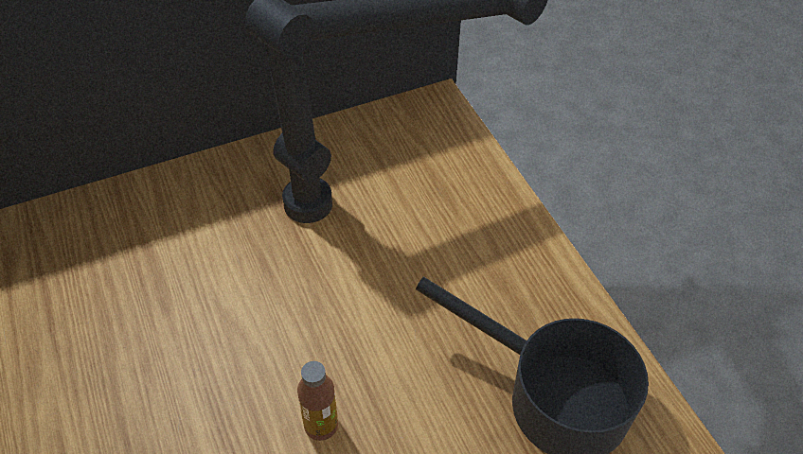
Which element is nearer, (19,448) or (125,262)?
(19,448)

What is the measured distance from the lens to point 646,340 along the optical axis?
2.055 metres

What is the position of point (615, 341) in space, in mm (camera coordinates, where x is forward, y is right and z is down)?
(1128, 296, 159)

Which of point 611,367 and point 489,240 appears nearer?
point 611,367

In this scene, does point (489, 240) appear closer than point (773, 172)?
Yes

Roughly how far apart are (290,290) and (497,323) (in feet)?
1.126

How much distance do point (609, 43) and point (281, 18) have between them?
6.543 feet

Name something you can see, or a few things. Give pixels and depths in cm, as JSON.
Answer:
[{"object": "bottle", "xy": [317, 402], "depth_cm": 103.2}]

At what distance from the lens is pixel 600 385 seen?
1.167m

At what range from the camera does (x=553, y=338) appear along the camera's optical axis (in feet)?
3.794

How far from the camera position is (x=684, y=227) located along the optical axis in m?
2.289

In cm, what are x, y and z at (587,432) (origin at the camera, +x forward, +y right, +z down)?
(102.5, 23.3, 25.8)

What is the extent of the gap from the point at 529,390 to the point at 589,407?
8.5cm

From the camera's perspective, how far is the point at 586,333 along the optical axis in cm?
114.9

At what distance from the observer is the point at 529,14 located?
1.203 m

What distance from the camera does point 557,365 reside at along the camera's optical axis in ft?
3.894

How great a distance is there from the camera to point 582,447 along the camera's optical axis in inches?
41.79

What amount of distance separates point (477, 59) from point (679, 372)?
1.259m
